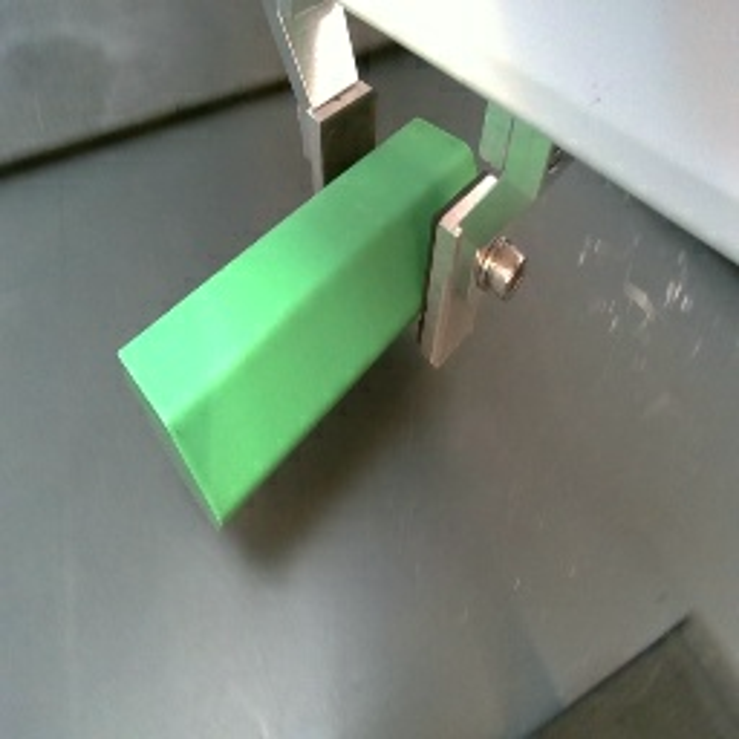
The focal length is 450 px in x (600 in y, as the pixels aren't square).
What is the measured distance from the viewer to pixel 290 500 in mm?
139

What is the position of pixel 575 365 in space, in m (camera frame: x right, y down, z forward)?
(0.076, -0.002, 0.160)

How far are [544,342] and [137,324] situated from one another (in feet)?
0.506

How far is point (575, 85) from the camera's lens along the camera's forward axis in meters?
0.063

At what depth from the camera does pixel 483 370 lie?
0.160 metres

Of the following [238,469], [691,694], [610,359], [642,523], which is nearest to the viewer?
[691,694]

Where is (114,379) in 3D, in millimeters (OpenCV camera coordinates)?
(-89, 2, 162)

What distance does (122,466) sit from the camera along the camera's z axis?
0.146 metres

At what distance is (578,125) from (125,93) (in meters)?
0.236

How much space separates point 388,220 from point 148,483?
9.6cm

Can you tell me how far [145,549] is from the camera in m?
0.132

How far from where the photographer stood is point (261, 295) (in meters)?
0.111

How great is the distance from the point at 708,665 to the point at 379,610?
2.82 inches

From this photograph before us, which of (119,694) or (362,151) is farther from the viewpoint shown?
(362,151)

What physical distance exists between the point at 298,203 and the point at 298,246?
0.310 ft

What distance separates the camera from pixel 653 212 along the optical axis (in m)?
0.198

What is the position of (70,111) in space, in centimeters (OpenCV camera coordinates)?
(-14.4, -9.7, 22.2)

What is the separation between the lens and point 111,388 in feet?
0.526

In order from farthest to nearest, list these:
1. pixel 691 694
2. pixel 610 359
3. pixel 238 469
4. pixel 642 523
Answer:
pixel 610 359, pixel 642 523, pixel 238 469, pixel 691 694

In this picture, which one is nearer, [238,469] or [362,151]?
[238,469]

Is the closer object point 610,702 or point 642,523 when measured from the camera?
point 610,702

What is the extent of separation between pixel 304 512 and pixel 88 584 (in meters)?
0.063

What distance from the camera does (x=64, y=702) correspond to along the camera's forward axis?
0.114 metres
